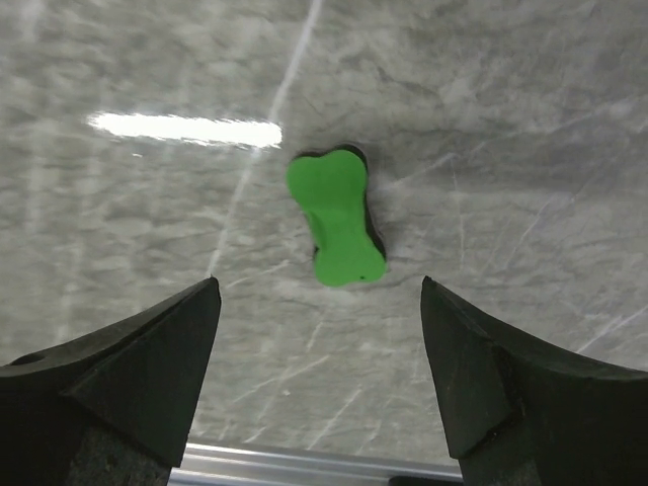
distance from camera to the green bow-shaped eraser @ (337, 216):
18.7 cm
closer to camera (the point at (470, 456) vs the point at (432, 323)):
the point at (470, 456)
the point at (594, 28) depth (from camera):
15.7 cm
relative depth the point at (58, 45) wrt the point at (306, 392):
-11.6 cm
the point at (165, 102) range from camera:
18.6 cm
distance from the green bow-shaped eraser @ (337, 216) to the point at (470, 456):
11.7 cm
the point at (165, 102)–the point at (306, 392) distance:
21.4 cm
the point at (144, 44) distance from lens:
17.3 cm
